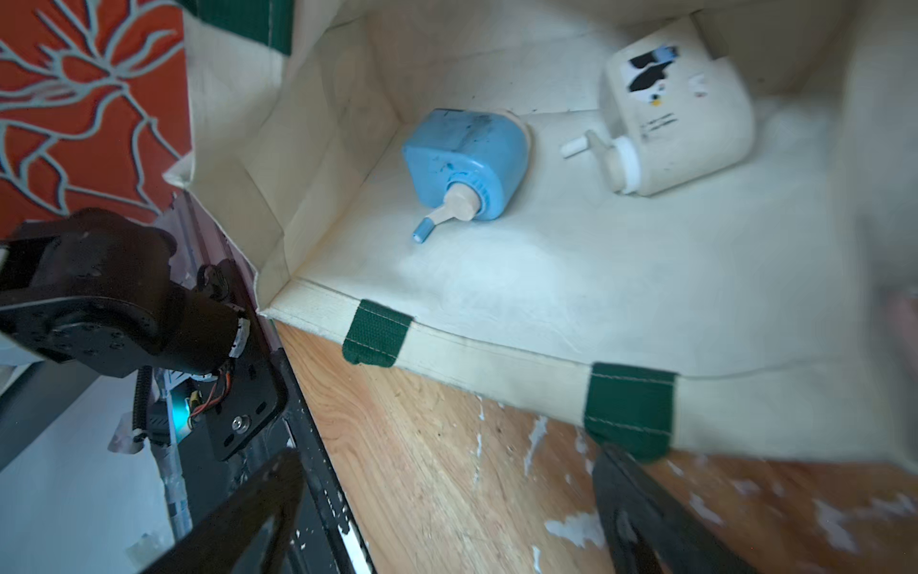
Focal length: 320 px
> What's the actual width across the penguin sticker at (645,68)?
a. 1.0 inches
b. 0.5 inches
a.
